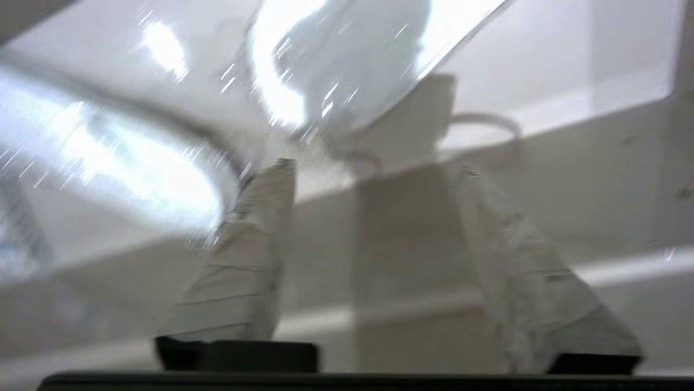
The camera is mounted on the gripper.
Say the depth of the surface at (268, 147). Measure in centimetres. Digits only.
34.3
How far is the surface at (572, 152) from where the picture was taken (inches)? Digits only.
11.2
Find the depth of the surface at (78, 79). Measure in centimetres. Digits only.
32.1
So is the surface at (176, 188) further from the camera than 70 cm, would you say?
No
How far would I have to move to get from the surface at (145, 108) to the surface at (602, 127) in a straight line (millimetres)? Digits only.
400
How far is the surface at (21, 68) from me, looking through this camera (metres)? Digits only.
0.306
